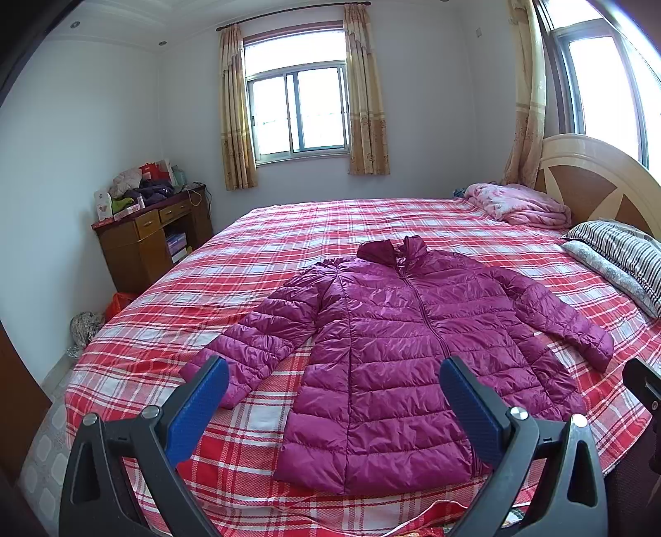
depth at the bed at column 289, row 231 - 1.04 metres
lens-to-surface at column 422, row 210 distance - 1.25 metres
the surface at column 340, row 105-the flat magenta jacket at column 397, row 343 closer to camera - the flat magenta jacket at column 397, row 343
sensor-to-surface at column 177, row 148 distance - 2.12 metres
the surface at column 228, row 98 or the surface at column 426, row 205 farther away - the surface at column 228, row 98
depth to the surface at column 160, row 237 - 1.68 metres
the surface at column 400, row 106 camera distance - 1.89 metres
